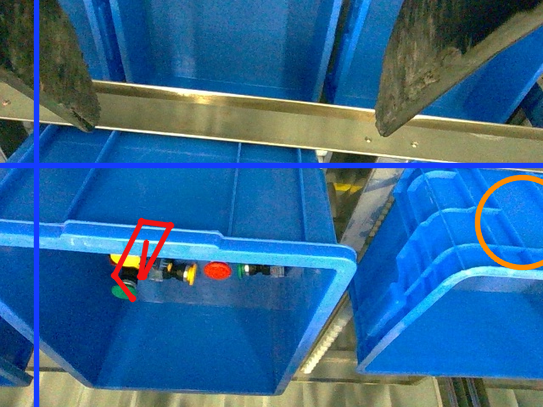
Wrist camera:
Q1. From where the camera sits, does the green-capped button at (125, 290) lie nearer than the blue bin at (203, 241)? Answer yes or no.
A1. no

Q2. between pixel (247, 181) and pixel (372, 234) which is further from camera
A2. pixel (372, 234)

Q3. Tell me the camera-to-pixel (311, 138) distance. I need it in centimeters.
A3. 35.1 cm

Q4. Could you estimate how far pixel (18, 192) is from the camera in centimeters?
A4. 29.8 cm

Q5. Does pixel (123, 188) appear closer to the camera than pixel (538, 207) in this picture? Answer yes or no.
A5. yes

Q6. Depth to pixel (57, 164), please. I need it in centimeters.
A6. 32.9 cm

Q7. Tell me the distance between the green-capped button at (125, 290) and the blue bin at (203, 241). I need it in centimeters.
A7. 36.2 cm

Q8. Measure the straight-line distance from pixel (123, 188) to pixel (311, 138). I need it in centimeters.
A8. 19.0 cm

